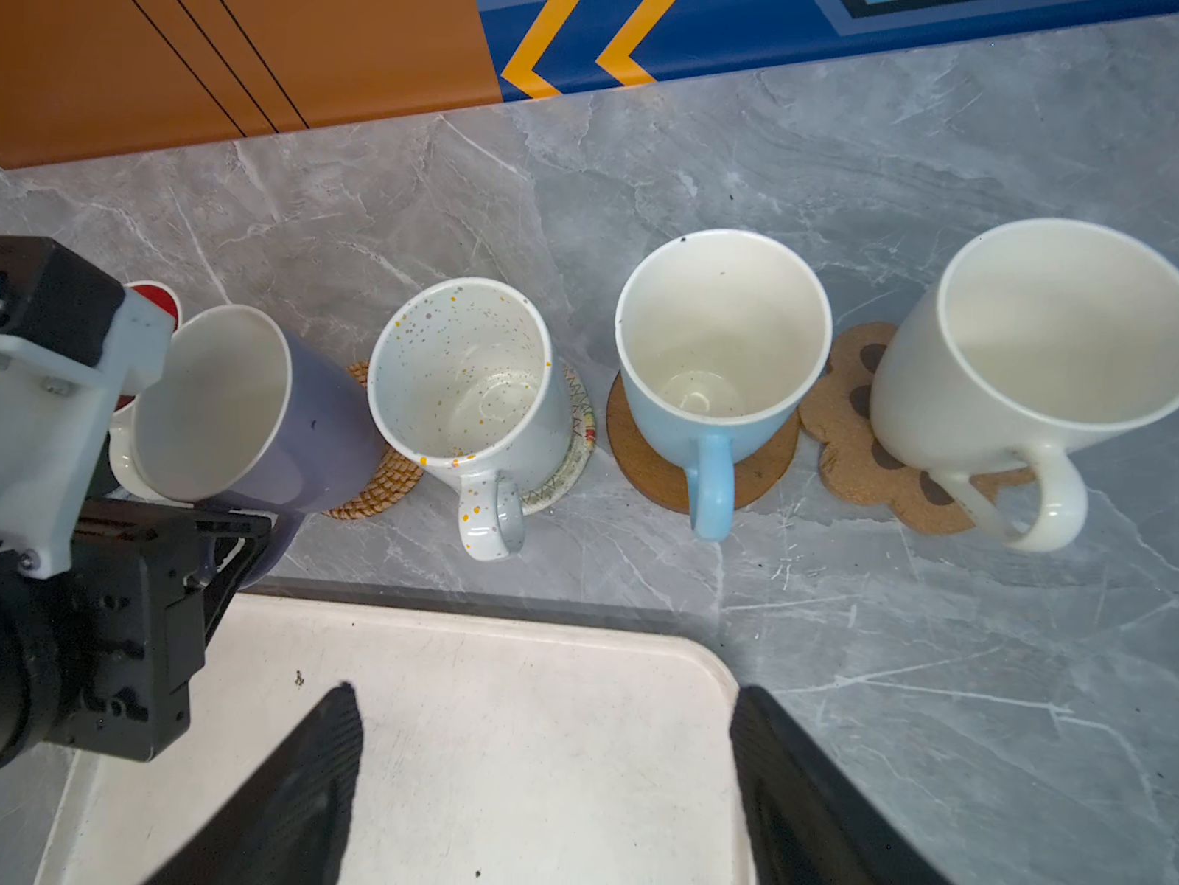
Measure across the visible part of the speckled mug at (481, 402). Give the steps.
Real size ≈ 13.4 cm
Edge pixels: (408, 301), (553, 501)
Apparent size = √((553 - 408)² + (501 - 301)²) = 247 px
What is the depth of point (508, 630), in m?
0.28
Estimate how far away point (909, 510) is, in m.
0.26
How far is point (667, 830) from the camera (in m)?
0.24
